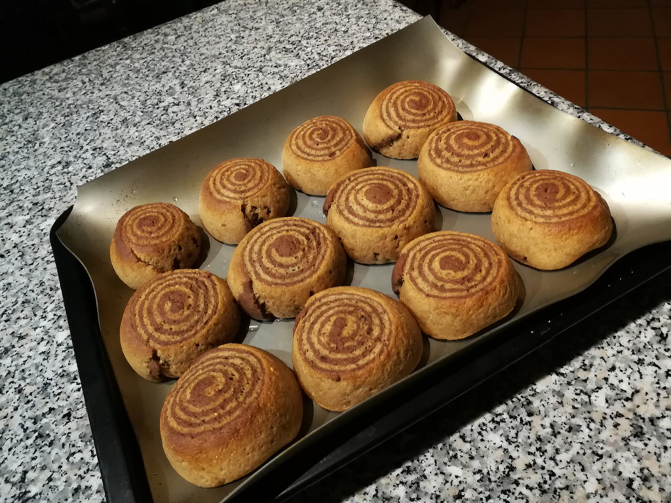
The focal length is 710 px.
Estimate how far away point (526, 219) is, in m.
0.425
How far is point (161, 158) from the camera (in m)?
0.511
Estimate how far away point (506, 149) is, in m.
0.464
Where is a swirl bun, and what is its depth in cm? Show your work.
Position in the image: (229, 414)
Endpoints: (172, 467), (285, 365)
Size in pixels = √((285 − 172)² + (467 − 365)²) = 152 px
Physical size ≈ 7.8 cm
Distance = focal length × physical size ÷ size in pixels = 710 × 7.8 ÷ 152 = 36.4 cm
